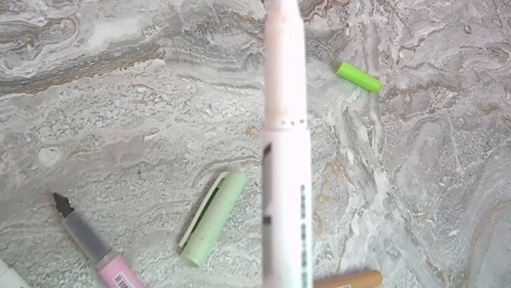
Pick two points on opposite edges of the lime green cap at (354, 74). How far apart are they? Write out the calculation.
Actual size ≈ 4.2 cm
Opposite edges: (338, 66), (380, 88)
Apparent size = √((380 - 338)² + (88 - 66)²) = 47 px
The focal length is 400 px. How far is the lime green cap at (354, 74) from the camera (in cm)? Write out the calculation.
Depth = focal length × actual size / apparent size = 400 × 4.2 / 47 = 35.7 cm
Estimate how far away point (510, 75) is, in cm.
46.6
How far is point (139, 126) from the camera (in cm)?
24.2
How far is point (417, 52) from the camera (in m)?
0.40
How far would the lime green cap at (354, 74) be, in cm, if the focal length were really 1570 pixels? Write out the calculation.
Depth = focal length × actual size / apparent size = 1570 × 4.2 / 47 = 140.3 cm
